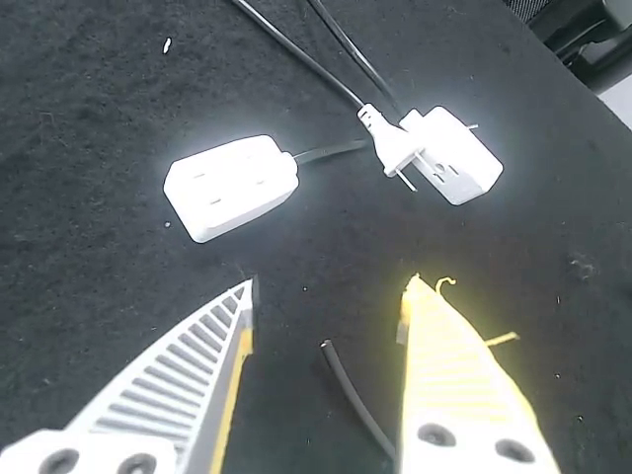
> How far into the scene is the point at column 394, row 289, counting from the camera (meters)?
roughly 0.213m
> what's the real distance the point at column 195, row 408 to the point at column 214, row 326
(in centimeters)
roughly 2.4cm
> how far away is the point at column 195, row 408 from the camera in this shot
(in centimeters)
roughly 8.1cm
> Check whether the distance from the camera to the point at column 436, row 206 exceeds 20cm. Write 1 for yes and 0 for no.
1
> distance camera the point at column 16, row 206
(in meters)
roughly 0.163m
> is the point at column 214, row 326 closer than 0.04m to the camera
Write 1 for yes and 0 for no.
0
